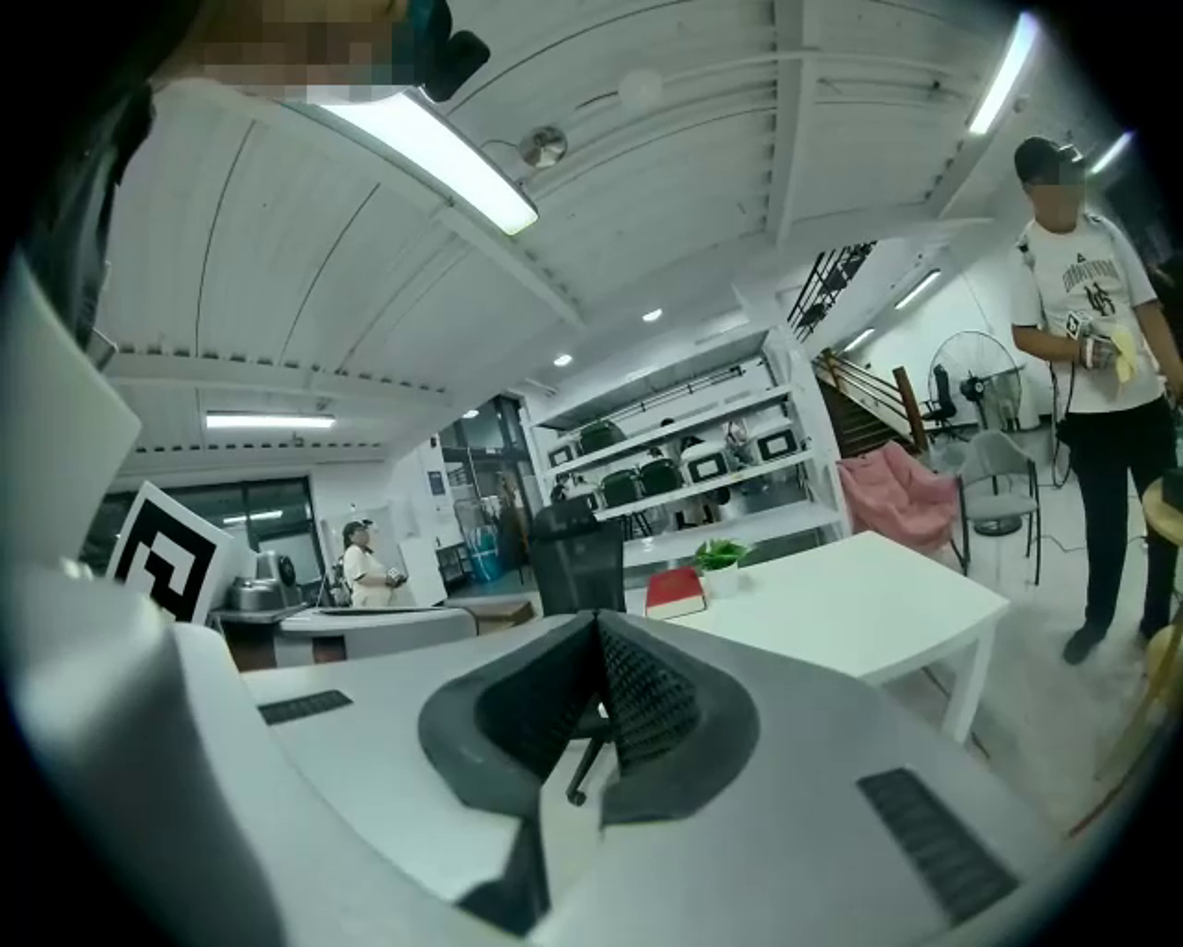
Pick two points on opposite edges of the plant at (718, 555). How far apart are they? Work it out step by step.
Real size ≈ 13.5 cm
Endpoints: (695, 555), (742, 555)
Size in pixels = 742 - 695 = 47 px
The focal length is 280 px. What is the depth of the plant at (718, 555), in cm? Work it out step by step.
Distance = focal length * real size / size in pixels = 280 * 13.5 / 47 = 80.4 cm
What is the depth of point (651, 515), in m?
4.401
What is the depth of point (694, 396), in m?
7.172
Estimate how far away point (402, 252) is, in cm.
121.8
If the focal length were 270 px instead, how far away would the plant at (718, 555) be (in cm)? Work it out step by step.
Distance = focal length * real size / size in pixels = 270 * 13.5 / 47 = 77.6 cm
